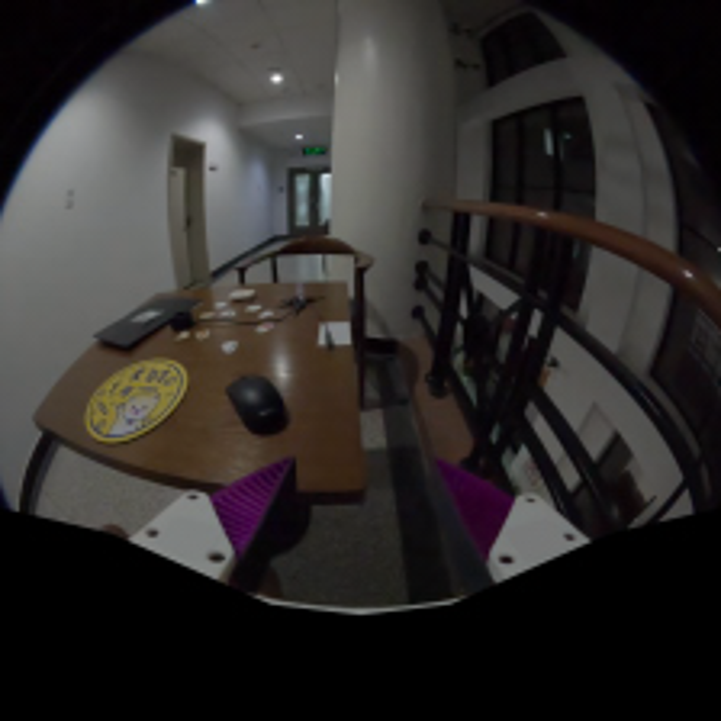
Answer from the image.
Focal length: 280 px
<question>Does the dark laptop @ (140, 326) appear deeper in the image than pixel (239, 403)?</question>
<answer>Yes</answer>
<question>Does the round yellow plate @ (136, 400) appear deeper in the image than the stair railing @ (548, 307)?</question>
<answer>No</answer>
<question>Does pixel (236, 185) appear deeper in the image than the dark mouse @ (259, 400)?</question>
<answer>Yes</answer>
<question>Does the wooden counter @ (194, 426) appear deeper in the image than pixel (503, 384)?</question>
<answer>No</answer>
